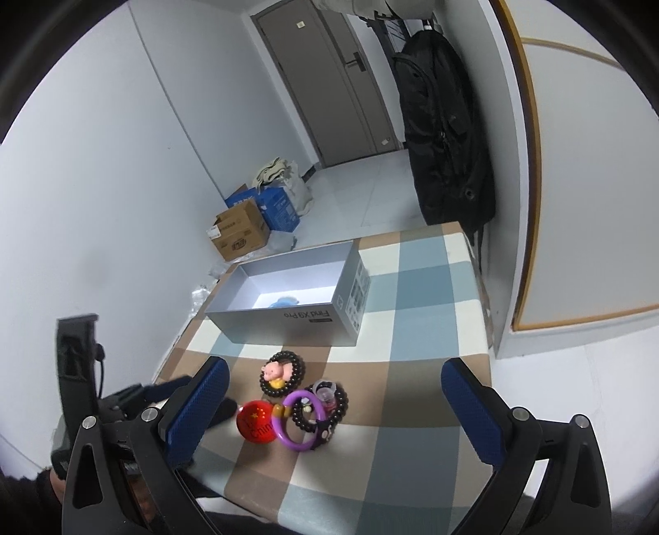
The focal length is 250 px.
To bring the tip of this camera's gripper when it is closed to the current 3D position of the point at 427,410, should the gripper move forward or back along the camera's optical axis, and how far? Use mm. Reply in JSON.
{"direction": "forward", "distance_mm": 41}

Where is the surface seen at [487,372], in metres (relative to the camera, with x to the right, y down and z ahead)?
(0.122, 0.070, 0.171)

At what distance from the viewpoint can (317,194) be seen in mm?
1942

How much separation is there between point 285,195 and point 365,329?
1.412m

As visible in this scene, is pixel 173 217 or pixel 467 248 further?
pixel 173 217

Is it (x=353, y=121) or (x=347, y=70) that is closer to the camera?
(x=347, y=70)

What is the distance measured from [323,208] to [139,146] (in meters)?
1.235

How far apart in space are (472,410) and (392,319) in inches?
7.16

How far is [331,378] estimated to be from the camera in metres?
0.228

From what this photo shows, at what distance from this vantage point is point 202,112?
114.3 centimetres

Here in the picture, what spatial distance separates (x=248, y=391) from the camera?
248 millimetres

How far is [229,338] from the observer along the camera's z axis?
0.312 metres

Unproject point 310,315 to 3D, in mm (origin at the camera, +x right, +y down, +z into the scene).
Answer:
(-24, 27, 227)

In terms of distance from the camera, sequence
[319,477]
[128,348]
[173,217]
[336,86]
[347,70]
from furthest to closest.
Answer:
[336,86] > [347,70] > [173,217] > [128,348] > [319,477]

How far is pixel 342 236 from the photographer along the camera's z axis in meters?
1.295

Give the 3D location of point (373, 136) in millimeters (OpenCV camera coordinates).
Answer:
(353, -1450, 2155)

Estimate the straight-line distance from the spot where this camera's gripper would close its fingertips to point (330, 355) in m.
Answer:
0.125

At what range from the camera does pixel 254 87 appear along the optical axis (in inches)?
62.78

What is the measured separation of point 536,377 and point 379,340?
21.50 inches

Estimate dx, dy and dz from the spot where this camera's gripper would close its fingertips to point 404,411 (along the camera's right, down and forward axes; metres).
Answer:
(0.052, 0.063, 0.049)

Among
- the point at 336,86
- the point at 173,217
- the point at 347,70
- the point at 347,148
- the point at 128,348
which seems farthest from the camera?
the point at 347,148

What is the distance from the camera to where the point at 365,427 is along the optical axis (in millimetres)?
179

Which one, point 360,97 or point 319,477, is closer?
point 319,477

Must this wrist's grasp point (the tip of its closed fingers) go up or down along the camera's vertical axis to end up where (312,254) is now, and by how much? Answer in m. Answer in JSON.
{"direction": "up", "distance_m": 0.074}

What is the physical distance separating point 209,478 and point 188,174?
1.405m

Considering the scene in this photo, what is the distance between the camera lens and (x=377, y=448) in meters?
0.162

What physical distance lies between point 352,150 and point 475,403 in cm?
265.0
